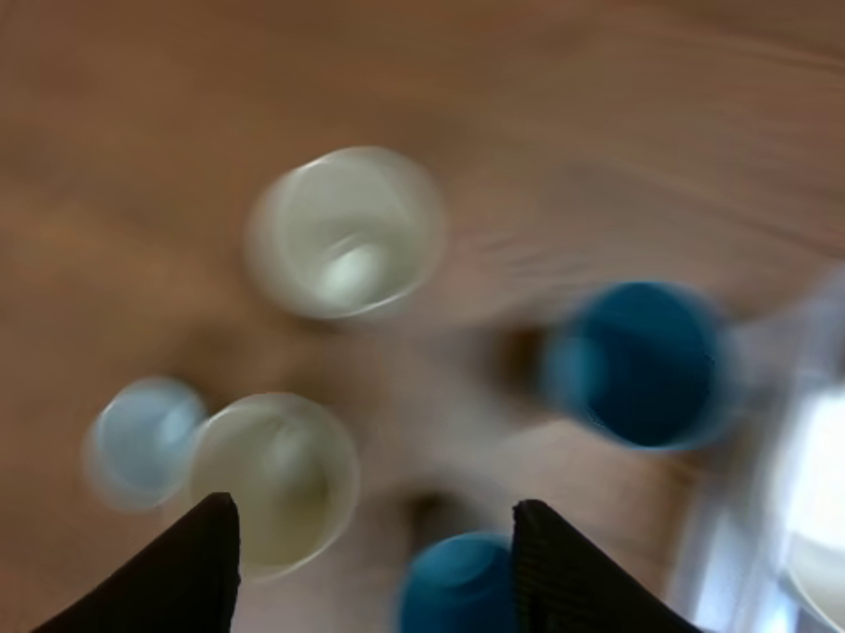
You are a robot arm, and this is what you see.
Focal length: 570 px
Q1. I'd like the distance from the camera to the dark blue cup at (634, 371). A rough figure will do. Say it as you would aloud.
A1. three hundred twenty-eight millimetres

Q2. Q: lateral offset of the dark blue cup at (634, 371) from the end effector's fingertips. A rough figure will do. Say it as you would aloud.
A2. right: one hundred forty-six millimetres

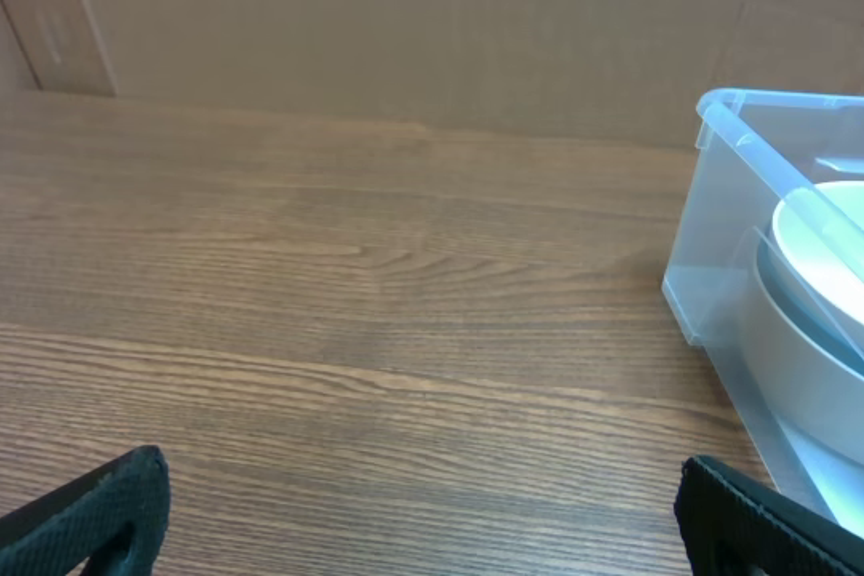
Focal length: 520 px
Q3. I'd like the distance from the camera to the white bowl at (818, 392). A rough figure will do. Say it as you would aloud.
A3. two hundred forty-seven millimetres

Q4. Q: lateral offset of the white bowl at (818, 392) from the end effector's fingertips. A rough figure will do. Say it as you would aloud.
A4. right: one hundred eighty-eight millimetres

